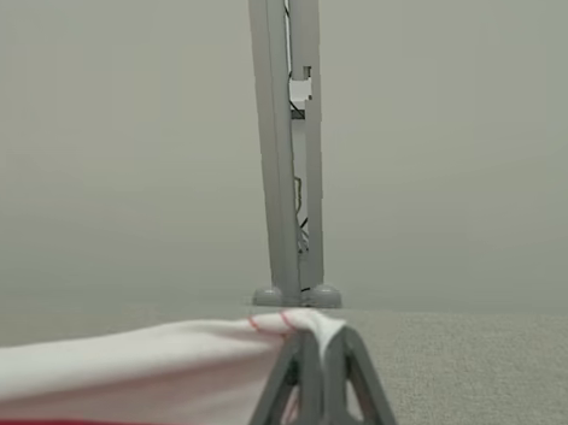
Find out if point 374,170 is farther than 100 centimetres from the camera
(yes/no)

no

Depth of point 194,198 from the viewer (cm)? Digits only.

70.0

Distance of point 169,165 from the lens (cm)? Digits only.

69.0

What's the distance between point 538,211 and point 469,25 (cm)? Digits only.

21.1

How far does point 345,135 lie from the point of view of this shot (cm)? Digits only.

65.2

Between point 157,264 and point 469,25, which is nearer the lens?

point 469,25

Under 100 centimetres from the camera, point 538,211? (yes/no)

yes

